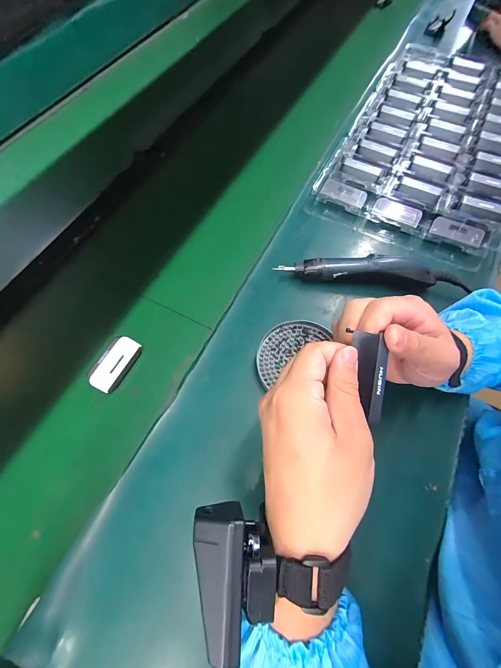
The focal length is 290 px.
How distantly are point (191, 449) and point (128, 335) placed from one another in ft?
0.59

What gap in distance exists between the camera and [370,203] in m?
0.48

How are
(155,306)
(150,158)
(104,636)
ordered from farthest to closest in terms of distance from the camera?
1. (150,158)
2. (155,306)
3. (104,636)

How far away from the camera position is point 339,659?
0.546ft

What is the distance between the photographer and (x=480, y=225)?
17.31 inches

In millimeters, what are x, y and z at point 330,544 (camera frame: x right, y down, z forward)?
(45, 117, 161)

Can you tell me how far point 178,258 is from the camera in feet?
1.58

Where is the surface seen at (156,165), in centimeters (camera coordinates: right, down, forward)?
(-19.0, -34.2, 58.1)

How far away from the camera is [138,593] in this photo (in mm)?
294

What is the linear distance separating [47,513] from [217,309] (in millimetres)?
323

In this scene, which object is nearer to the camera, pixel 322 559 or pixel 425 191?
pixel 322 559

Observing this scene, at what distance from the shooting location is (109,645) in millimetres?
278

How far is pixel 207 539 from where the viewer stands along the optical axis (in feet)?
0.53

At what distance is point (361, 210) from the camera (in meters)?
0.48

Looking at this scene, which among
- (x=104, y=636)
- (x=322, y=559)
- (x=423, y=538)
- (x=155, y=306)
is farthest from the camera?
(x=155, y=306)

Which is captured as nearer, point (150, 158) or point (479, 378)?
point (479, 378)

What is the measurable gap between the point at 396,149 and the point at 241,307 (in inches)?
15.70

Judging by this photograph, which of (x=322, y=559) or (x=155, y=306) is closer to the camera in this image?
(x=322, y=559)

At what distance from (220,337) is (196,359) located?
45 mm

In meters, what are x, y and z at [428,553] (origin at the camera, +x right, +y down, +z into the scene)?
(0.191, 0.235, 0.307)

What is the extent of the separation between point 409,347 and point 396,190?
0.37 meters

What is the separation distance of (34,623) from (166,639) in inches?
4.94

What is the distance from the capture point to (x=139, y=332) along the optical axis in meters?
0.41
